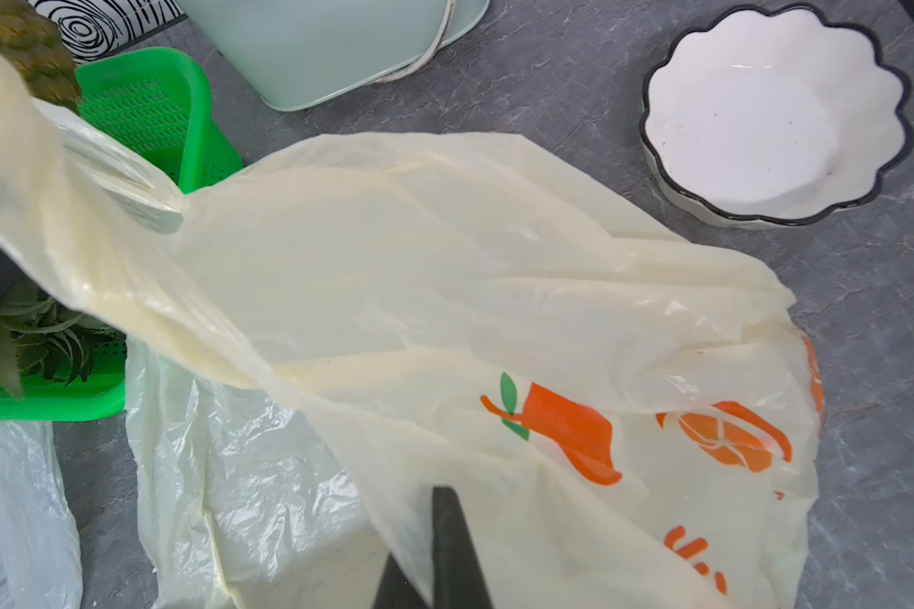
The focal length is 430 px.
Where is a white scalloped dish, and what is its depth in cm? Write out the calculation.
Position in the image: (775, 112)
Edges: (768, 13), (782, 225)
Apparent size = √((782 − 768)² + (225 − 13)²) = 212 px
Actual size ≈ 13.1 cm
Depth = focal length × actual size / apparent size = 430 × 13.1 / 212 = 26.6 cm
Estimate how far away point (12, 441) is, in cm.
34.0
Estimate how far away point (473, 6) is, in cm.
35.0
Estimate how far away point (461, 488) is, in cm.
11.8
